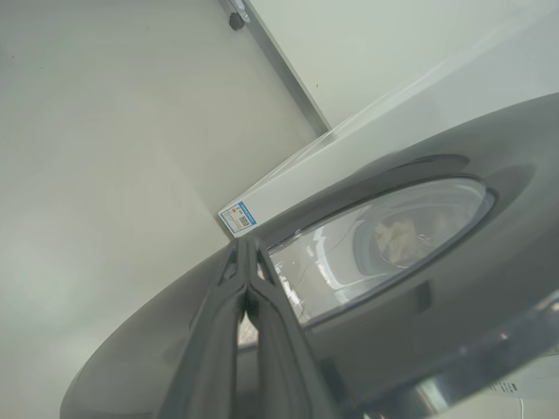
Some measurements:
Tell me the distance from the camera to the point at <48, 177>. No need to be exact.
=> 571 mm
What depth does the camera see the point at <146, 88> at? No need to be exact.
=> 810 mm
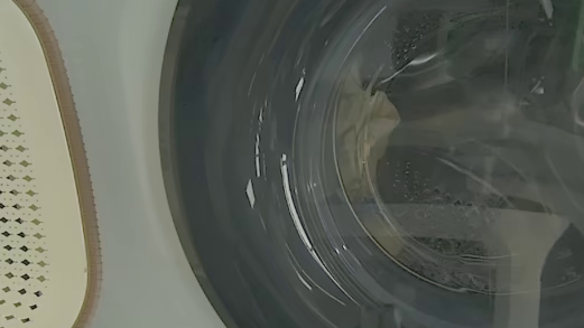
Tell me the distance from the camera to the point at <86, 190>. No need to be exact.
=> 494 mm
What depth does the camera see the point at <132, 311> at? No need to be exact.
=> 550 mm
